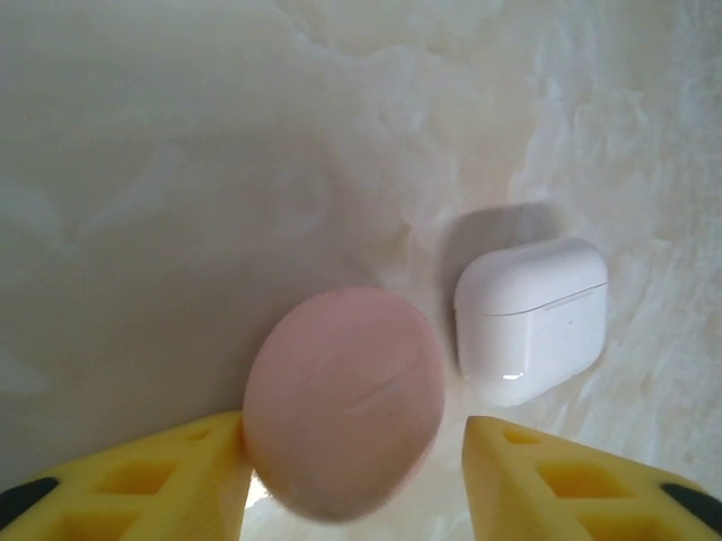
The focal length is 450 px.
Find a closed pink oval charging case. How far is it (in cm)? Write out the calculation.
Location: (342, 397)
Edges: (274, 496), (411, 304)
Span in pixels = √((411 - 274)² + (496 - 304)²) = 236 px
Physical span ≈ 4.7 cm
Depth = focal length × physical span / span in pixels = 450 × 4.7 / 236 = 9.0 cm
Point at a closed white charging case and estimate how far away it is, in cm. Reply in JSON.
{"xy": [530, 318], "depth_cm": 11.8}
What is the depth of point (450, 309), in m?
0.13
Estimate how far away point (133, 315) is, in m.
0.08
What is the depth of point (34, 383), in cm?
7.4
